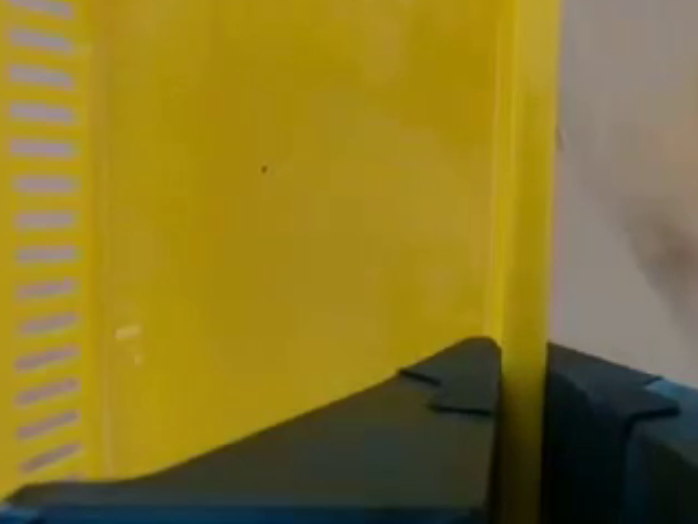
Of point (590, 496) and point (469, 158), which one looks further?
point (469, 158)

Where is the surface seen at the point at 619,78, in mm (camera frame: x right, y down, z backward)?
(116, -79, -293)

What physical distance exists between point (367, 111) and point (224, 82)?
0.041 meters

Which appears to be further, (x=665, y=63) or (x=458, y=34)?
(x=665, y=63)

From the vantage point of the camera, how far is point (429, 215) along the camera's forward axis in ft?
0.633

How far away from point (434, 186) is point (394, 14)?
4.8 centimetres

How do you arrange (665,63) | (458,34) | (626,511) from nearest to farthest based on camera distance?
(626,511)
(458,34)
(665,63)

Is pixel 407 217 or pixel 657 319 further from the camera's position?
pixel 657 319

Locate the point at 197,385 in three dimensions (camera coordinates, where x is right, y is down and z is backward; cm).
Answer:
(-4.3, 3.6, -21.4)

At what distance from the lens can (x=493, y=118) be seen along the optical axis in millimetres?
186

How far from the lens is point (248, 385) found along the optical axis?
210 millimetres

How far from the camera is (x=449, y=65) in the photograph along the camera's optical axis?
0.189 m

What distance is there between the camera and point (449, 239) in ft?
0.630

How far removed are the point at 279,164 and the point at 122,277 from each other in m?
0.058

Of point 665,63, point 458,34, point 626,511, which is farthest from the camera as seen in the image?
point 665,63

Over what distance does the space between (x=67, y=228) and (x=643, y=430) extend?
18.3 cm

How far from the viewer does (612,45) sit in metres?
0.290

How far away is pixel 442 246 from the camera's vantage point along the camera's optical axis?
0.193 m

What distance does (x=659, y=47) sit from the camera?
0.957 feet

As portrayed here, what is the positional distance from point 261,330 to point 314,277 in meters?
0.022

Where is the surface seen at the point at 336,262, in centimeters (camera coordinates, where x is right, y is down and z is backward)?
(-0.3, 0.0, -20.1)

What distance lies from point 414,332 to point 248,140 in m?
0.070

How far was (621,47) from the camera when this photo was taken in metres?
0.291
